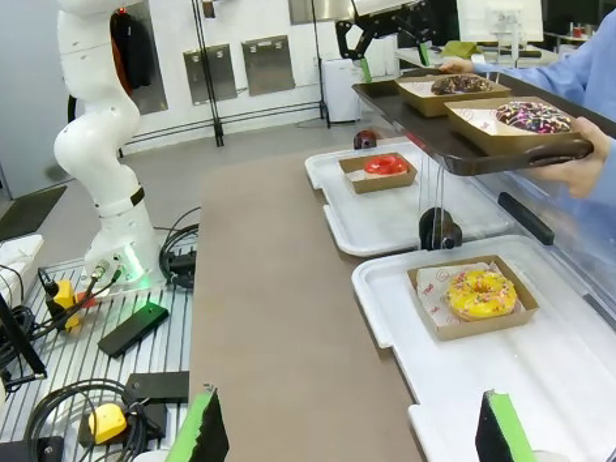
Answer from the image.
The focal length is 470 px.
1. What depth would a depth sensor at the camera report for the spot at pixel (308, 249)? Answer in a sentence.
The range from the camera to the spot at pixel (308, 249) is 798 mm.
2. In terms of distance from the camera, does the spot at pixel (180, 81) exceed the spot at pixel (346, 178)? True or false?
True.
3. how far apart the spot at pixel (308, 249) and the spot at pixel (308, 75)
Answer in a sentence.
The spot at pixel (308, 249) and the spot at pixel (308, 75) sit about 3657 mm from each other.
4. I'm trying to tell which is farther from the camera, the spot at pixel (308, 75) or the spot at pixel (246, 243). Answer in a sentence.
Of the spot at pixel (308, 75) and the spot at pixel (246, 243), the more distant from the viewpoint is the spot at pixel (308, 75).
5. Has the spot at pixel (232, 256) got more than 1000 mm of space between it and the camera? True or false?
False.
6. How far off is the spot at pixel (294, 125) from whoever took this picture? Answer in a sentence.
The z-distance from the camera to the spot at pixel (294, 125) is 4253 mm.
